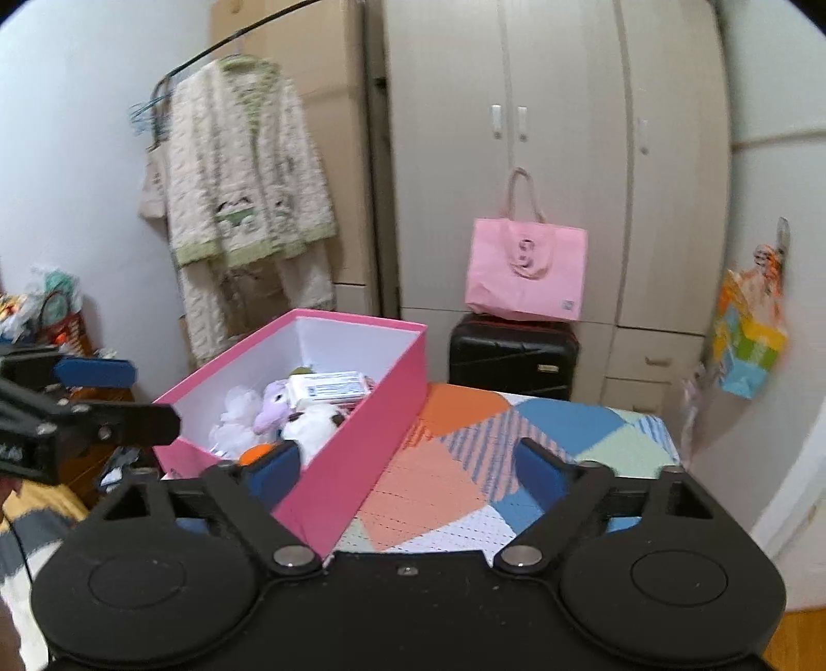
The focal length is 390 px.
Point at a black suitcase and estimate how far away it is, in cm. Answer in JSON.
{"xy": [497, 355], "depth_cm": 99.8}
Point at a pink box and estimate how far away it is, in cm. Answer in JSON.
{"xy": [360, 446], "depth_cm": 33.9}
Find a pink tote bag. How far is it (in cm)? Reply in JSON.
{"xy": [526, 269], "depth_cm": 98.0}
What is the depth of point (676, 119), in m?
0.732
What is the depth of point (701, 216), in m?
0.836
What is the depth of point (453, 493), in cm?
37.7
